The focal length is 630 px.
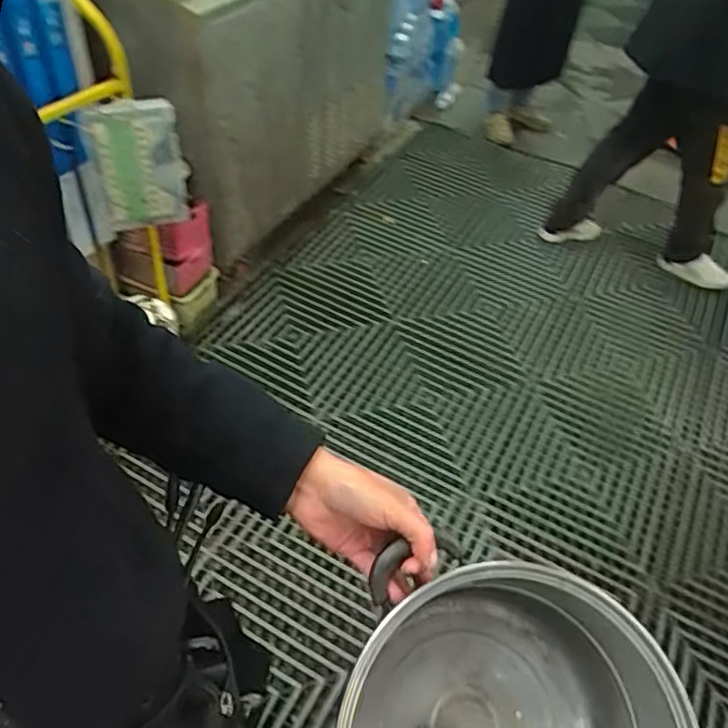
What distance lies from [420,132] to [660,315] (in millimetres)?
1166

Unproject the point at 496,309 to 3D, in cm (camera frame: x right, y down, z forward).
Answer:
(47.4, -19.6, 226.3)

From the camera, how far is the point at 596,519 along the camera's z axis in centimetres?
181.0

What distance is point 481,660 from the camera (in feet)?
2.28

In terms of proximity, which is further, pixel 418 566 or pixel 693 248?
pixel 693 248

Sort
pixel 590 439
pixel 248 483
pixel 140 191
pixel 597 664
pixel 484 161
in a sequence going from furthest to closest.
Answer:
1. pixel 484 161
2. pixel 590 439
3. pixel 140 191
4. pixel 597 664
5. pixel 248 483

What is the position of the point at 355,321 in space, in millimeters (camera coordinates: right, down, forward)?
(-30, -145, 2159)

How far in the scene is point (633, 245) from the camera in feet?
7.91

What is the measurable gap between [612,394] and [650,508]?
429mm

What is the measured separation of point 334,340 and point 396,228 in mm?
560

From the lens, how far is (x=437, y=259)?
2.33 meters

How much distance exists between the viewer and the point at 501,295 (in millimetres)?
2305

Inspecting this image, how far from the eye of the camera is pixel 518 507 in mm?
1829

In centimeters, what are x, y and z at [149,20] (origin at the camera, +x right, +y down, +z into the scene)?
(-43.8, -70.3, 129.0)

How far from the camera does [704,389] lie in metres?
2.09

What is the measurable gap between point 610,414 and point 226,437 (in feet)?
5.83

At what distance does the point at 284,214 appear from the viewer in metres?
2.09

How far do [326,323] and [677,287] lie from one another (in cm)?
129.4

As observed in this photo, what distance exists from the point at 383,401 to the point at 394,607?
1.47 m

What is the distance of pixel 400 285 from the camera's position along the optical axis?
2.28m

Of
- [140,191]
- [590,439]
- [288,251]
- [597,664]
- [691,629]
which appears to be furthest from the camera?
[288,251]

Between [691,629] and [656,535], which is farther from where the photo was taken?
[656,535]

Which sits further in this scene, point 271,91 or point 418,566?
point 271,91
